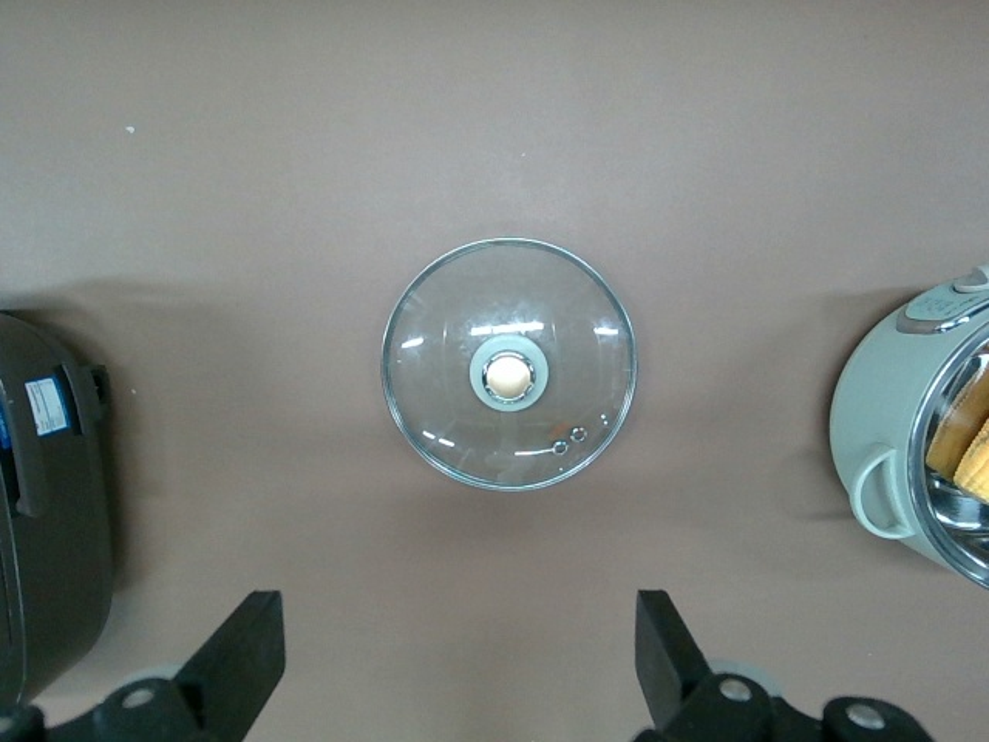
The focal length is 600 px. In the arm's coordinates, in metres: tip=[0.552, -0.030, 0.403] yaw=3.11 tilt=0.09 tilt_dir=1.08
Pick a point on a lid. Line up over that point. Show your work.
Lid: at (510, 359)
Going straight down, the gripper lands at: (505, 377)
Error right in the picture ≈ 0.006 m
Error up in the picture ≈ 0.015 m
Picture right, in the arm's axes = (cos(yaw), sin(yaw)) = (cos(3.11), sin(3.11)) = (-1.000, 0.032)
Picture up, in the arm's axes = (-sin(yaw), cos(yaw)) = (-0.032, -1.000)
Move = error right × picture right + error up × picture up = 0.006 × (-1.000, 0.032) + 0.015 × (-0.032, -1.000) = (-0.006, -0.015) m
Target = tip + move = (0.552, -0.030) + (-0.006, -0.015) = (0.546, -0.045) m
Distance to move = √((-0.006)² + (-0.015)²) = 0.016 m
Lined up before moving (within 0.02 m)? 0.016 < 0.02, so yes
